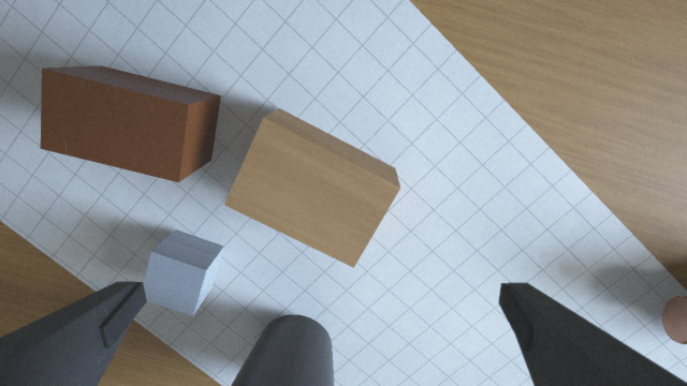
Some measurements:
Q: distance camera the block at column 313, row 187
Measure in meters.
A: approximately 0.209 meters
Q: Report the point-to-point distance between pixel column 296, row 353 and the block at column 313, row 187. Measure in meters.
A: approximately 0.095 meters
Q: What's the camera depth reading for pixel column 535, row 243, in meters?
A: approximately 0.254 meters
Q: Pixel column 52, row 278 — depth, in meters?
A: approximately 0.279 meters
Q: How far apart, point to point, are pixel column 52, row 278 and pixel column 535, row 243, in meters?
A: approximately 0.305 meters
